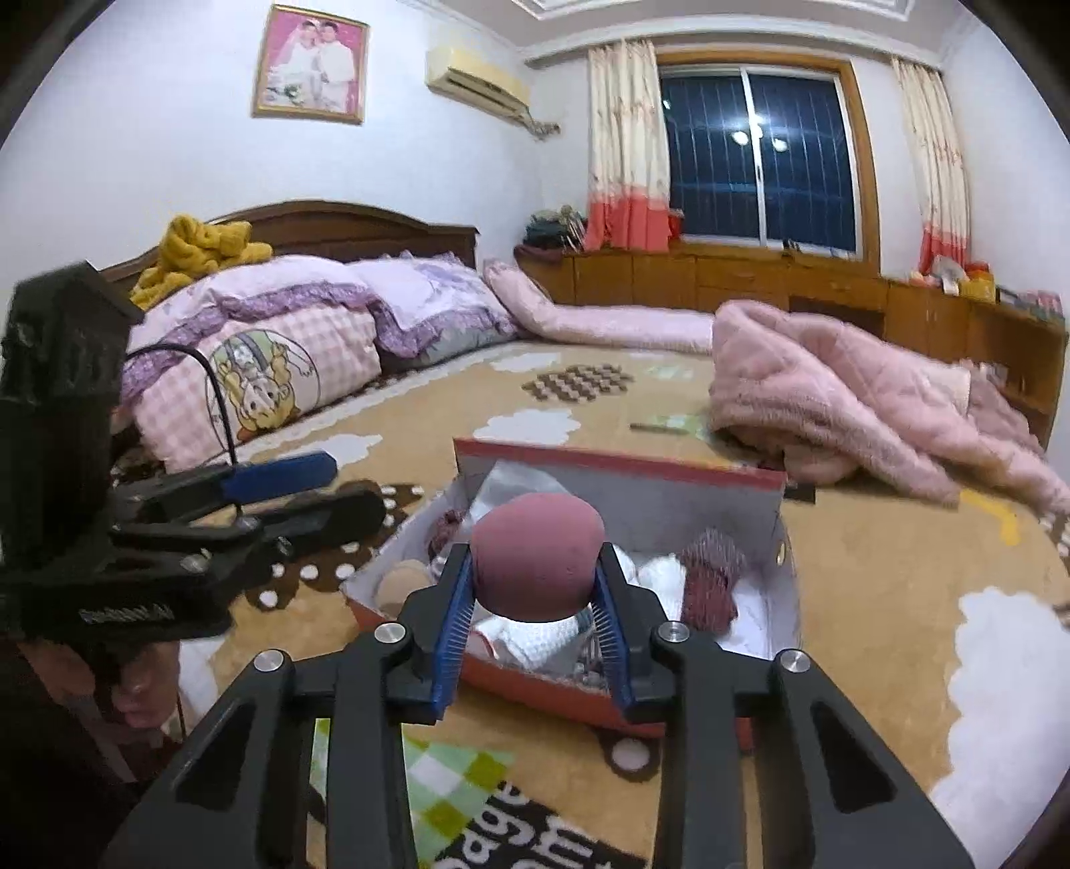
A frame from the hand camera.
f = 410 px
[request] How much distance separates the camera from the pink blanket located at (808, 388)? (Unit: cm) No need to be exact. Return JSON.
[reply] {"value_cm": 40}
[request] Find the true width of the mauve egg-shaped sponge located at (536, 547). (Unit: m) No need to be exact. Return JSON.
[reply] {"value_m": 0.03}
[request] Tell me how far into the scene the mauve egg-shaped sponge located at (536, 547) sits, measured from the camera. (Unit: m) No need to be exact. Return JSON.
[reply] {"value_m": 0.10}
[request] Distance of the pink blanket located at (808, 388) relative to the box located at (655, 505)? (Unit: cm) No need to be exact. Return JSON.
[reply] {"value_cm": 27}
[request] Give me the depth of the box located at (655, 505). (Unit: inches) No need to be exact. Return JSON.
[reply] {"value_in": 12}
